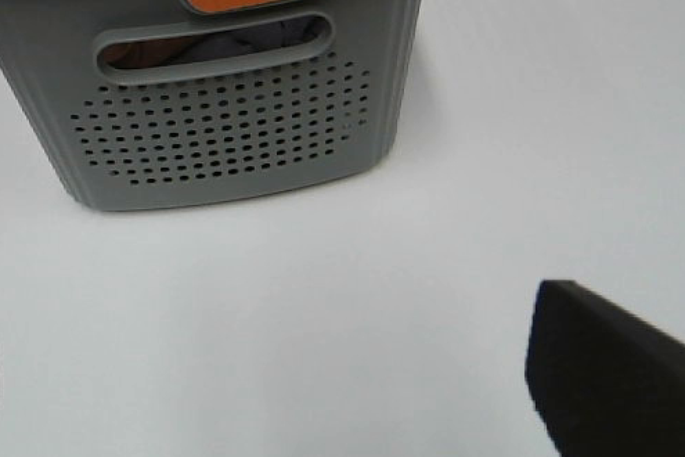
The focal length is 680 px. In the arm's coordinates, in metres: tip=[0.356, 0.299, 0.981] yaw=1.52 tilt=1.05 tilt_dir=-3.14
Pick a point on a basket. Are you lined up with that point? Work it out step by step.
Basket: pixel (231, 119)
Where the gripper would land if lowered straight down: below the picture
Offset right in the picture ≈ -0.026 m
Offset up in the picture ≈ 0.209 m
Picture right, in the arm's axes = (cos(yaw), sin(yaw)) = (cos(1.52), sin(1.52)) = (0.051, 0.999)
Picture up, in the arm's axes = (-sin(yaw), cos(yaw)) = (-0.999, 0.051)
Move = offset right * picture right + offset up * picture up = -0.026 * (0.051, 0.999) + 0.209 * (-0.999, 0.051) = (-0.210, -0.015) m
Target = tip + move = (0.356, 0.299) + (-0.210, -0.015) = (0.146, 0.284) m
Distance to move = sqrt((-0.210)^2 + (-0.015)^2) = 0.211 m
Lined up (within 0.02 m)? 0.211 >= 0.02, so no
